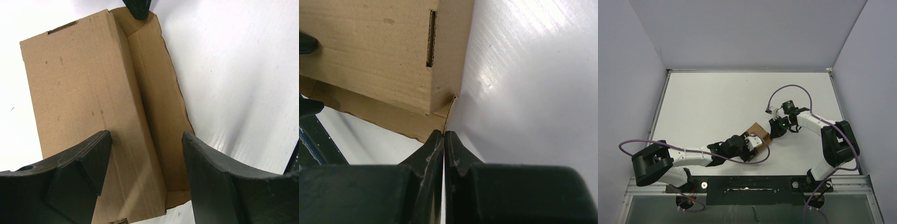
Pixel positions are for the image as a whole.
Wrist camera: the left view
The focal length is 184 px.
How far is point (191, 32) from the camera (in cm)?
20.6
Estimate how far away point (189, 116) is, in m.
0.20
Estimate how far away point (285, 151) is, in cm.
17.8
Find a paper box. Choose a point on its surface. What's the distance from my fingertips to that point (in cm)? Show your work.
Where the fingertips would meet: at (145, 133), depth: about 15.0 cm
Paper box: at (89, 93), depth: about 15.7 cm
Ahead = object depth - fingertip depth = 15.7 - 15.0 = 0.7 cm
Right of the fingertips: about -4.9 cm
Down from the fingertips: about -3.4 cm
Distance = sqrt(ahead^2 + right^2 + down^2) = sqrt(0.7^2 + (-4.9)^2 + (-3.4)^2) = 6.0 cm
